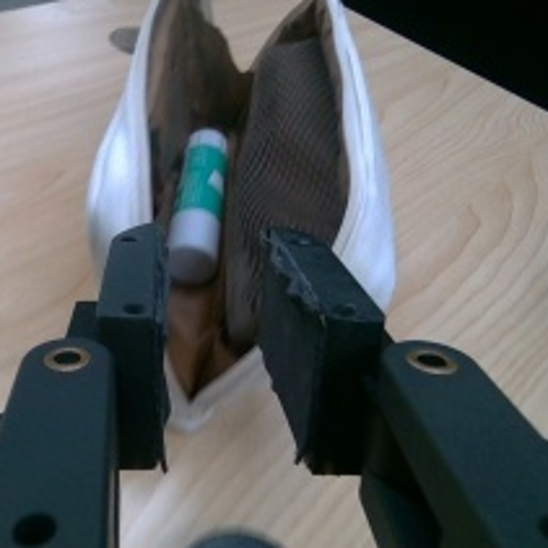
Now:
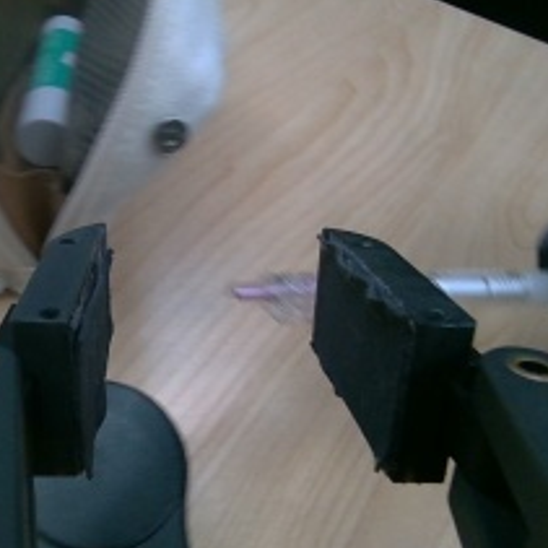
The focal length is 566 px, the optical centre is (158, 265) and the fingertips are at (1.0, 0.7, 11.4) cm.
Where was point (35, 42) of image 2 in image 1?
[182, 160]
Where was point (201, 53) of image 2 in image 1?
[382, 254]
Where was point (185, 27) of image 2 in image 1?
[374, 232]
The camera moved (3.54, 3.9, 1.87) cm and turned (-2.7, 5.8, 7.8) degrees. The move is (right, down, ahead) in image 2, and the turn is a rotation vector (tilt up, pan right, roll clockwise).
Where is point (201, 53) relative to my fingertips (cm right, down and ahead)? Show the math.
Match in image 1: (382, 254)
Lens distortion: small
Corrected for the turn = (382, 254) rotated by (2.7, -5.8, -7.8) degrees = (314, 203)
Parallax in y = 203 - 53 = 150 px
Pixels from centre = 203 - 265 = -62 px
Depth = (focal length × move down - pixels from centre × move ahead) / parallax = (566 × 3.9 - (-62) × 1.87) / 150 = (2207.4 - (-115.94)) / 150 = 2323.34 / 150 = 15.5 cm
Right of the camera = (x - centre x) × depth / focal length = (201 - 158) × 15.5 / 566 = 1.2 cm
Down from the camera = (y - centre y) × depth / focal length = (53 - 265) × 15.5 / 566 = -5.8 cm
From the fingertips = (right, down, depth) - fingertips = (1.2, -5.8, 15.5) - (1.0, 0.7, 11.4) = (0.2, -6.5, 4.1) cm
Between the fingers? no
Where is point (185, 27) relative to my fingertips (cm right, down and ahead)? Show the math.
Match in image 1: (374, 232)
Lens distortion: small
Corrected for the turn = (374, 232) rotated by (2.7, -5.8, -7.8) degrees = (304, 182)
Parallax in y = 182 - 27 = 155 px
Pixels from centre = 182 - 265 = -83 px
Depth = (focal length × move down - pixels from centre × move ahead) / parallax = (566 × 3.9 - (-83) × 1.87) / 155 = (2207.4 - (-155.21)) / 155 = 2362.61 / 155 = 15.2 cm
Right of the camera = (x - centre x) × depth / focal length = (185 - 158) × 15.2 / 566 = 0.7 cm
Down from the camera = (y - centre y) × depth / focal length = (27 - 265) × 15.2 / 566 = -6.4 cm
From the fingertips = (right, down, depth) - fingertips = (0.7, -6.4, 15.2) - (1.0, 0.7, 11.4) = (-0.3, -7.1, 3.8) cm
Between the fingers? no
